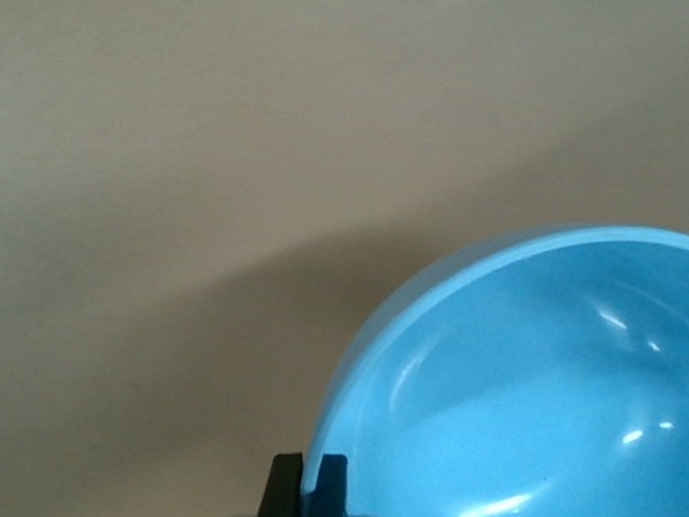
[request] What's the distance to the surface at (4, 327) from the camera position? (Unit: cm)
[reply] Roughly 24.0 centimetres from the viewpoint.
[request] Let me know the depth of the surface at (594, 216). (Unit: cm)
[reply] Maybe 26.2 centimetres.
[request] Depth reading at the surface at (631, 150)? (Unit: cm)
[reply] Close to 25.6 centimetres.
